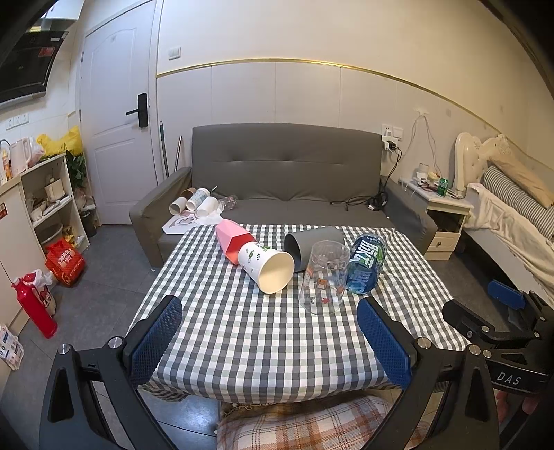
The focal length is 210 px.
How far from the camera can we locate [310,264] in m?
0.29

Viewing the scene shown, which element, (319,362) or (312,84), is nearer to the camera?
(319,362)

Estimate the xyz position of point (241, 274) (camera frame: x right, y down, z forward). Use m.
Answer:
(-0.050, 0.067, 0.383)

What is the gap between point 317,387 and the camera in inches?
8.02

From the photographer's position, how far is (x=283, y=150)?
3.765 feet

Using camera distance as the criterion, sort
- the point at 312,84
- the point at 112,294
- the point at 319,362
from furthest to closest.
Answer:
the point at 312,84 > the point at 112,294 > the point at 319,362

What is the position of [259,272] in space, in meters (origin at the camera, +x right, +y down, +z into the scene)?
(-0.014, 0.052, 0.309)

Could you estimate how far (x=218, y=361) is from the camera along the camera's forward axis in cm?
23.3

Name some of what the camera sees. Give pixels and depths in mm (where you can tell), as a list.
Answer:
- grey sofa [287,180]: 1199 mm
- pink cup [230,239]: 379 mm
- nightstand [446,215]
- blue cup [366,265]: 302 mm
- shelf [48,201]
- white paper cup [268,267]: 336 mm

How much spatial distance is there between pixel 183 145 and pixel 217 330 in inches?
52.26

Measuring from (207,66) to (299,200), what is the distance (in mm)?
1049

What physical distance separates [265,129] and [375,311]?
1219 millimetres

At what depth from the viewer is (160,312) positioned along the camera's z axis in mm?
85

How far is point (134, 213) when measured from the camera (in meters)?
0.80

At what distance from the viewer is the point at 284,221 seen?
1004 mm

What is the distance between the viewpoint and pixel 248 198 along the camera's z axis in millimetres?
1240

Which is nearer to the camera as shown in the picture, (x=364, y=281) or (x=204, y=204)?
(x=364, y=281)

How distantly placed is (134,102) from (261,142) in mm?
1015
